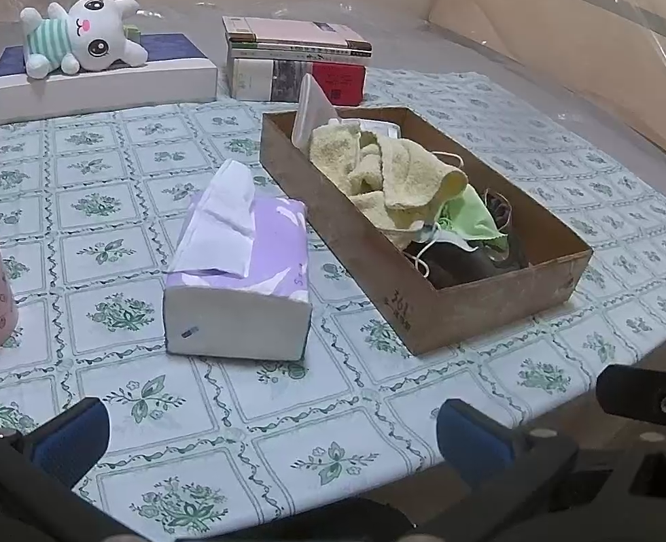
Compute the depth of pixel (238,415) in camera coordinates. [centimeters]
31.6

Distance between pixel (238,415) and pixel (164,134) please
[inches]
17.1

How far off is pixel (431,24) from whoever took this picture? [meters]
1.843

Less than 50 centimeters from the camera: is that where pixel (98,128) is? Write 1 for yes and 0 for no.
0

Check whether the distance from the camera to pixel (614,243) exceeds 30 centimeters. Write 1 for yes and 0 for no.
1

